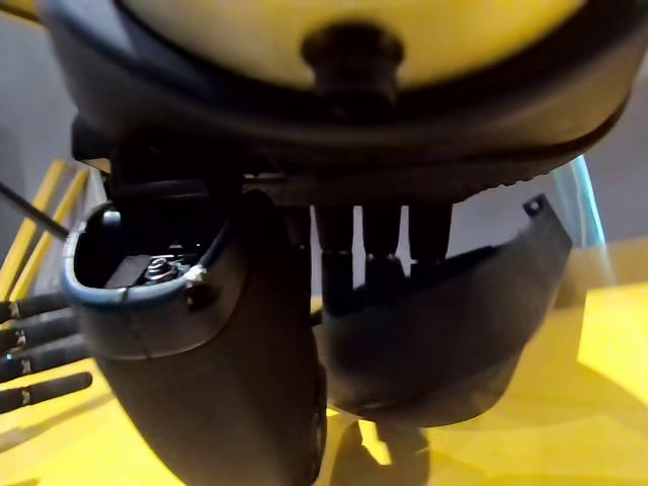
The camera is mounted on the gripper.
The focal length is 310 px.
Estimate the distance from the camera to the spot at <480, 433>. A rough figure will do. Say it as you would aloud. Eight centimetres
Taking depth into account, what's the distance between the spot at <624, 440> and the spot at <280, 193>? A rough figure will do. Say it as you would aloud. Ten centimetres
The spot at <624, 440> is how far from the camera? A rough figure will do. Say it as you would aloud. Seven centimetres
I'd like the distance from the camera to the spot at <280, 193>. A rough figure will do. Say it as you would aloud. Eight centimetres
